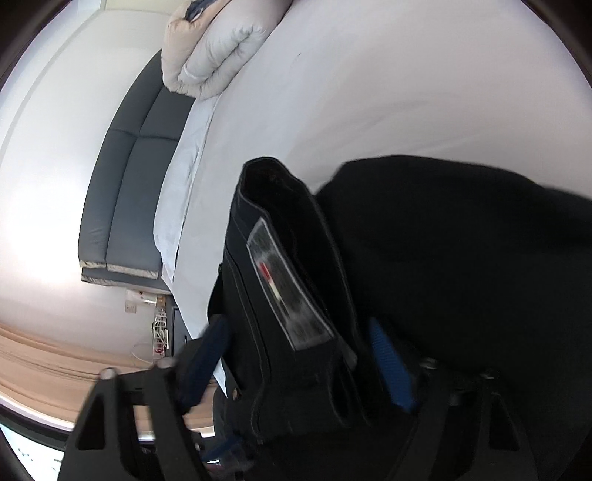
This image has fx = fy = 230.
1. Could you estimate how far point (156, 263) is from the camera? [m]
1.235 metres
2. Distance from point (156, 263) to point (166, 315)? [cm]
37.2 centimetres
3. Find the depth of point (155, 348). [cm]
133.3 centimetres
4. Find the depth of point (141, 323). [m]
1.363 metres
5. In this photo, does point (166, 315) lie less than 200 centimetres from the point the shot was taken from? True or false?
true
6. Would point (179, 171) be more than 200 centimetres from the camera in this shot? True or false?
false
